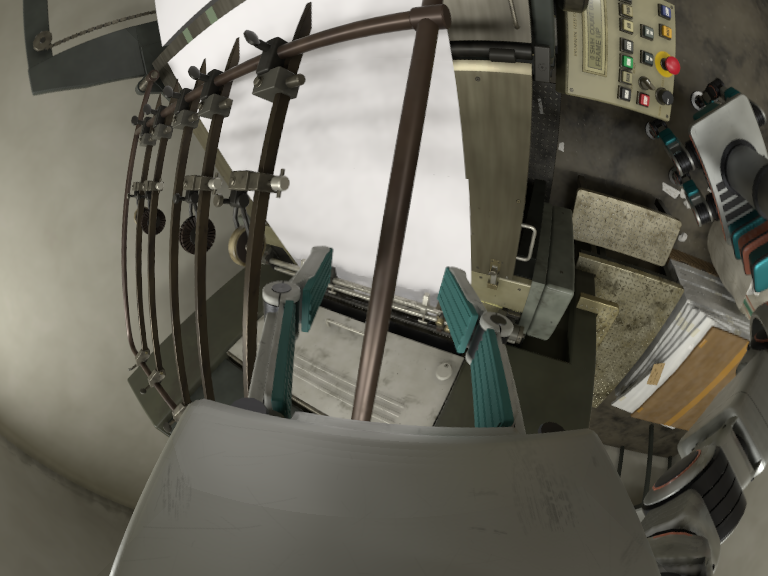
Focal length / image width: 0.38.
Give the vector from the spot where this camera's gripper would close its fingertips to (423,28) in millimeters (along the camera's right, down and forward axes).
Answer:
(26, -184, -23)

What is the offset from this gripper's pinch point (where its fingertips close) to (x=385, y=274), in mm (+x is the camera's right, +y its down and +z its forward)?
(-1, -7, 17)

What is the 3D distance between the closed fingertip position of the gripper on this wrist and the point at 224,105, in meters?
0.327

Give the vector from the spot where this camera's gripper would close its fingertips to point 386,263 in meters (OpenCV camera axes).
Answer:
(-0.001, -0.014, 0.015)

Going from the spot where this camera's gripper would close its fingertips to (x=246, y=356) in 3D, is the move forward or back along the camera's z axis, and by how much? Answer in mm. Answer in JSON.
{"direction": "forward", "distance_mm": 124}

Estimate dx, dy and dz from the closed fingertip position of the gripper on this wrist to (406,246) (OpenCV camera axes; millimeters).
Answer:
(54, -103, 559)

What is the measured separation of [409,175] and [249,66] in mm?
255

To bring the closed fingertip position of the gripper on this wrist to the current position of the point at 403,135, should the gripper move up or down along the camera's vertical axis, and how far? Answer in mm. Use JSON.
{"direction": "up", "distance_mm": 96}

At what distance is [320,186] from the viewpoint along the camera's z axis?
0.681 metres

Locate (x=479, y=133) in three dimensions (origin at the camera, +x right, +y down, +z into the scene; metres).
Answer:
(0.147, -0.237, 0.390)

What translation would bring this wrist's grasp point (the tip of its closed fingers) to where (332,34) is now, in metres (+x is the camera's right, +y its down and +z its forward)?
(-0.047, -0.220, 0.013)

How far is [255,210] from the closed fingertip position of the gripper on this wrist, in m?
0.172

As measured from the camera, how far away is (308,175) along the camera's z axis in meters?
0.664

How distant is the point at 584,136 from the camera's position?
3.450 ft

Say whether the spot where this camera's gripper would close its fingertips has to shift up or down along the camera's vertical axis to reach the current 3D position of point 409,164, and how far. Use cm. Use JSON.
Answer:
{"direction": "up", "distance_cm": 7.7}

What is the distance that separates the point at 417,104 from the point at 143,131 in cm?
65.4

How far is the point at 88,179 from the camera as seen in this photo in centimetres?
95.0

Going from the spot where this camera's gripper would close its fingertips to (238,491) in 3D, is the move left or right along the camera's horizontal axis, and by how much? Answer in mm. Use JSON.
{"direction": "left", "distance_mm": 25}

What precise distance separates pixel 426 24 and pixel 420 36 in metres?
0.013

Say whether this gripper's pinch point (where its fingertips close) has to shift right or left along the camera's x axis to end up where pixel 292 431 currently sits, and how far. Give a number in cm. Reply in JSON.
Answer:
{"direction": "left", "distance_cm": 1.9}
